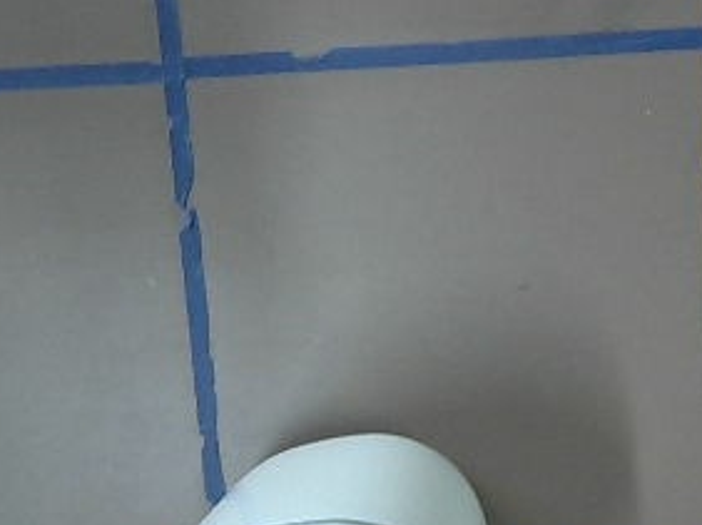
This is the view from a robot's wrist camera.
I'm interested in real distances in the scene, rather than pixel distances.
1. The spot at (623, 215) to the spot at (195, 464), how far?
About 23.4 cm
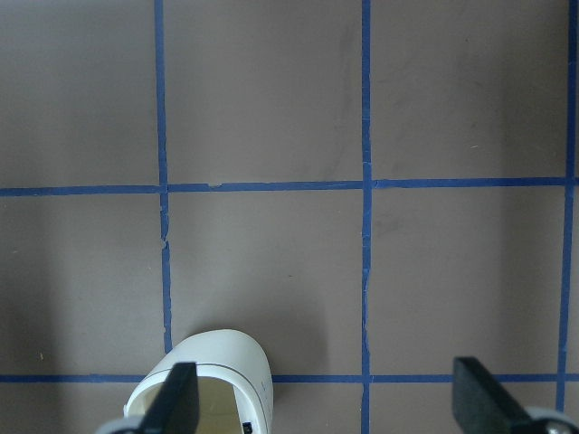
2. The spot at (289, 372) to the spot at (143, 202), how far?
About 27.4 cm
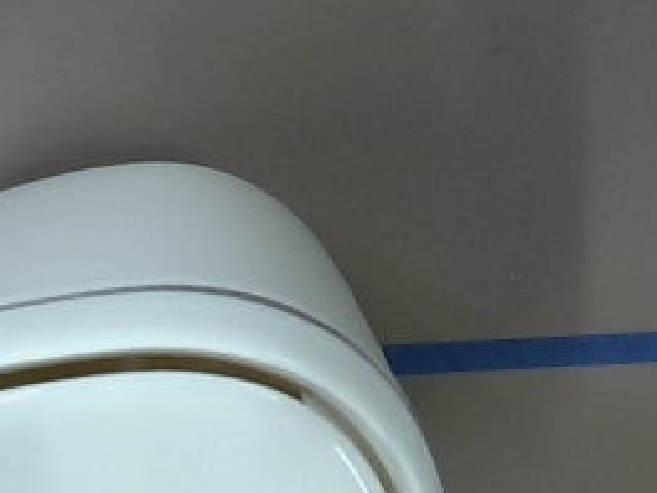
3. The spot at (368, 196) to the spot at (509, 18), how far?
About 6.1 cm
